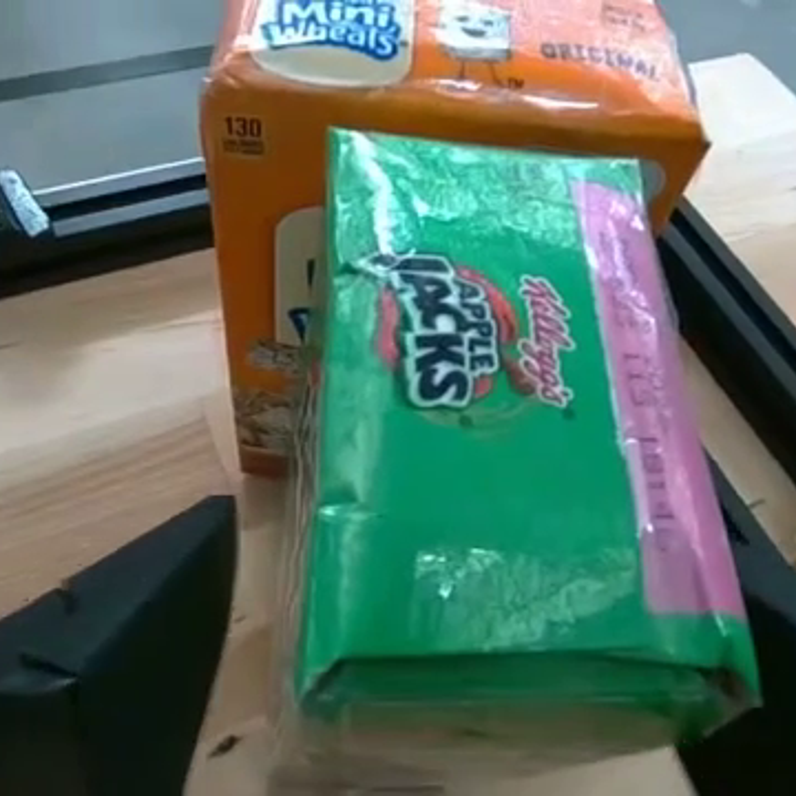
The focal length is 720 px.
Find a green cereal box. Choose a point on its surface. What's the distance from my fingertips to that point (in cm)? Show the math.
Where the fingertips would meet: at (430, 521), depth ≈ 10.9 cm
Green cereal box: at (520, 618), depth ≈ 6.1 cm
Forward = object depth − fingertip depth = 6.1 − 10.9 = -4.8 cm
Right of the fingertips ≈ 0.3 cm
Down from the fingertips ≈ 0.0 cm
Total distance = √(forward² + right² + down²) = √((-4.8)² + 0.3² + 0.0²) = 4.8 cm
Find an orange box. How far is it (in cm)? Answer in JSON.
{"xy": [507, 74], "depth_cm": 9.8}
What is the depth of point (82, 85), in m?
1.551
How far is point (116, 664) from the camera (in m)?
0.064
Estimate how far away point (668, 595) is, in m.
0.062
